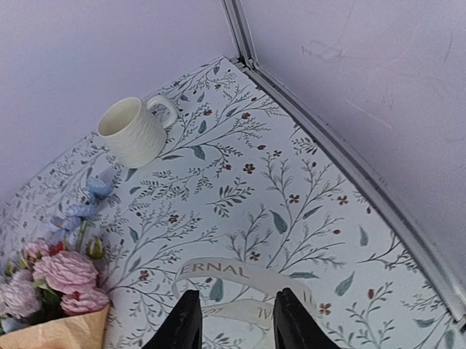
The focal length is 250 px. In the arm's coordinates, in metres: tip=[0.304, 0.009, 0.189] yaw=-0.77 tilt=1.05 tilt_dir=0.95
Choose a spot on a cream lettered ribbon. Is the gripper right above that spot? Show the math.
Cream lettered ribbon: pixel (255, 312)
Where the gripper would land: (280, 309)
Gap right in the picture ≈ -0.028 m
Gap up in the picture ≈ 0.000 m
Picture right, in the arm's axes = (cos(yaw), sin(yaw)) = (cos(-0.77), sin(-0.77)) = (0.718, -0.696)
Picture up, in the arm's axes = (-sin(yaw), cos(yaw)) = (0.696, 0.718)
Move = gap right × picture right + gap up × picture up = -0.028 × (0.718, -0.696) + 0.000 × (0.696, 0.718) = (-0.020, 0.019) m
Goal = tip + move = (0.304, 0.009) + (-0.020, 0.019) = (0.284, 0.028) m
Distance to move = √((-0.020)² + 0.019²) = 0.028 m
Lined up (within 0.02 m)? 0.028 ≥ 0.02, so no
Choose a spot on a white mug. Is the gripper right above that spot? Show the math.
White mug: pixel (132, 132)
Where the gripper would land: (280, 309)
Gap right in the picture ≈ -0.185 m
Gap up in the picture ≈ 0.241 m
Picture right, in the arm's axes = (cos(yaw), sin(yaw)) = (cos(-0.77), sin(-0.77)) = (0.718, -0.696)
Picture up, in the arm's axes = (-sin(yaw), cos(yaw)) = (0.696, 0.718)
Move = gap right × picture right + gap up × picture up = -0.185 × (0.718, -0.696) + 0.241 × (0.696, 0.718) = (0.035, 0.302) m
Goal = tip + move = (0.304, 0.009) + (0.035, 0.302) = (0.339, 0.311) m
Distance to move = √(0.035² + 0.302²) = 0.304 m
Lined up (within 0.02 m)? 0.304 ≥ 0.02, so no
